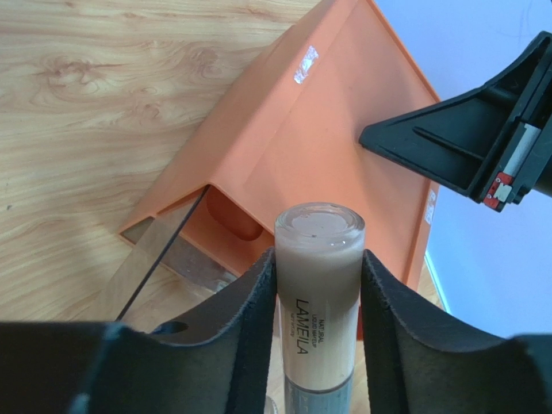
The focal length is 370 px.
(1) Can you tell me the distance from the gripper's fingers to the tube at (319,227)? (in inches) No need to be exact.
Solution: About 1 inch.
